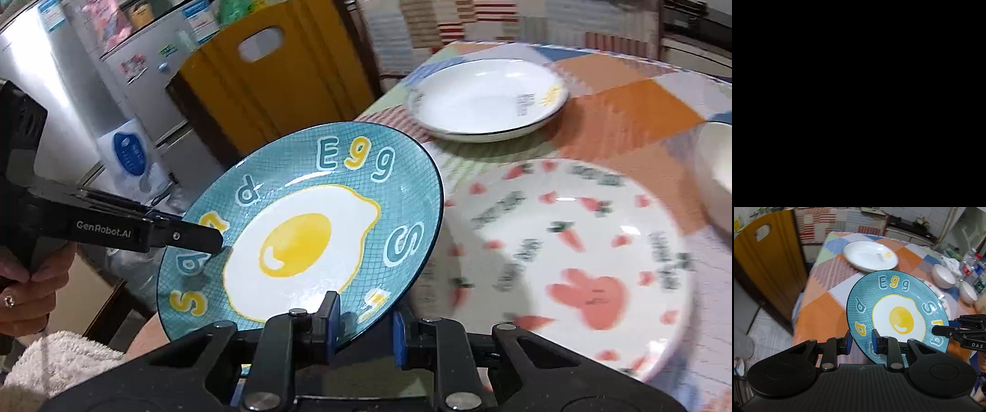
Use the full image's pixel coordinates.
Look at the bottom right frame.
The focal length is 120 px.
please estimate depth for the yellow wooden chair at pixel <765, 270>
Answer in m.
Answer:
Around 0.31 m.
Is the blue plate at pixel <897, 315> more distant from the camera than 0.4 m? Yes or no?
Answer:
No.
Next, the distance between the blue plate at pixel <897, 315> and the yellow wooden chair at pixel <765, 270>. Answer in m.
Answer:
Around 0.45 m.
